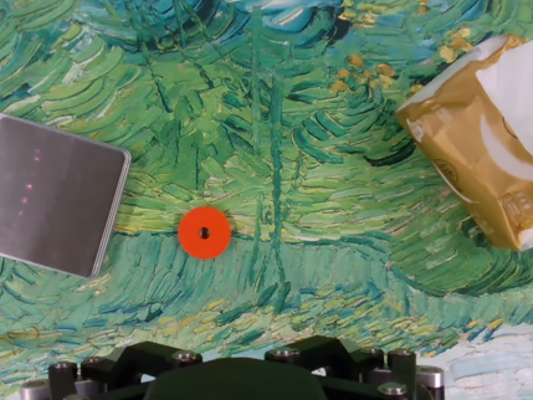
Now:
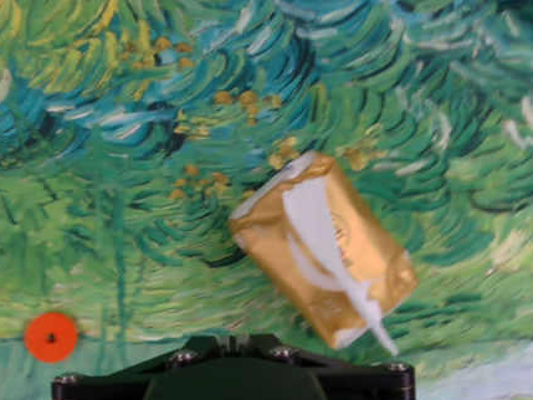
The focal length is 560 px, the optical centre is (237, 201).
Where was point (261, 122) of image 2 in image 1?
[433, 11]
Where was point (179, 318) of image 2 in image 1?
[337, 219]
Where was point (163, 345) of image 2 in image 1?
[321, 247]
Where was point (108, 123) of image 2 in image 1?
[270, 7]
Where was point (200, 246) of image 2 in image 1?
[362, 143]
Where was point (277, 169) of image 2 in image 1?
[450, 61]
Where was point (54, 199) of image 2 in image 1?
[210, 87]
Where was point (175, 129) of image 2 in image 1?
[340, 16]
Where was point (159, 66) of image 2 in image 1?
out of view
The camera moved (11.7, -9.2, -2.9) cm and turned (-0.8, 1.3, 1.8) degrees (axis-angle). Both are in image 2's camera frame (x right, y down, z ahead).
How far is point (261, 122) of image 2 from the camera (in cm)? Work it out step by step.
Match in image 1: (433, 11)
Lens distortion: small
Without the rotation = (433, 11) rotated by (0.8, -1.3, -1.8) degrees = (414, -2)
Shift in x = 414 - 261 = 153 px
Pixels from centre = 414 - 237 = 177 px
Depth = (focal length * move right - pixels from centre * move ahead) / shift = (560 * 11.7 - 177 * (-2.9)) / 153 = (6552 - (-513.3)) / 153 = 7065.3 / 153 = 46.2 cm
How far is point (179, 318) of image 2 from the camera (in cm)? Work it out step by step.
Match in image 1: (337, 219)
Lens distortion: small
Without the rotation = (337, 219) rotated by (0.8, -1.3, -1.8) degrees = (324, 208)
Shift in x = 324 - 179 = 145 px
Pixels from centre = 324 - 237 = 87 px
Depth = (focal length * move right - pixels from centre * move ahead) / shift = (560 * 11.7 - 87 * (-2.9)) / 145 = (6552 - (-252.3)) / 145 = 6804.3 / 145 = 46.9 cm
